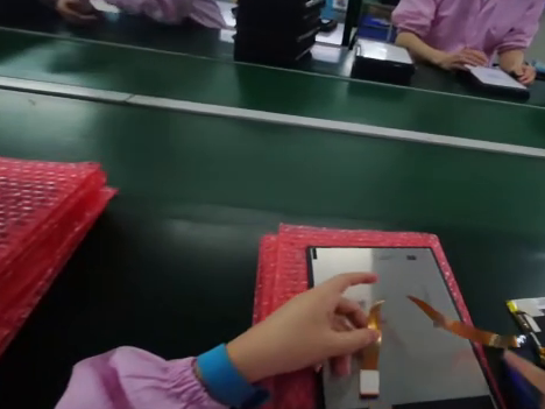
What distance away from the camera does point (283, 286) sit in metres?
0.37

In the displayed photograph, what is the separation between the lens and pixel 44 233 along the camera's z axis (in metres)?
0.38

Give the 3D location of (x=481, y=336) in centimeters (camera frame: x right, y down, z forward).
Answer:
(17.3, 14.6, 27.5)

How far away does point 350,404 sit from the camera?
0.28 m

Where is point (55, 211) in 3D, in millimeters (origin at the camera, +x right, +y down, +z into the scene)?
(-187, 8, 392)

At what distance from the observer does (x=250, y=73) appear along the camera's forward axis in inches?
40.20

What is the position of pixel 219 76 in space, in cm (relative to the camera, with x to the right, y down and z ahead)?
(-16.5, -57.5, 134.9)

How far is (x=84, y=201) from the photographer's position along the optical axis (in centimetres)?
41.8

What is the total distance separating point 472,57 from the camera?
0.97 metres

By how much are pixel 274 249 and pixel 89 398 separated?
0.709 ft

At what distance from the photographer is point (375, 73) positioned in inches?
38.08

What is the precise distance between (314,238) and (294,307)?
0.15 m

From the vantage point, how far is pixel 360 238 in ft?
1.40

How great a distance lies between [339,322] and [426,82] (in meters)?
1.21

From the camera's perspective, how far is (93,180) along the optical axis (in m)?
0.43
